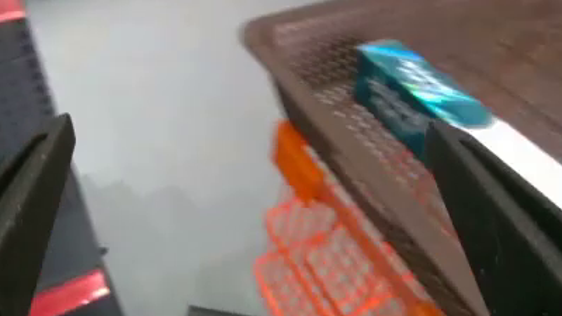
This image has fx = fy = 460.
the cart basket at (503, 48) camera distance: 527 mm
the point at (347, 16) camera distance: 454 mm
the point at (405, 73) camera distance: 434 mm
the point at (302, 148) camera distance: 432 mm
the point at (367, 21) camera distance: 468 mm
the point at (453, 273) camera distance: 279 mm
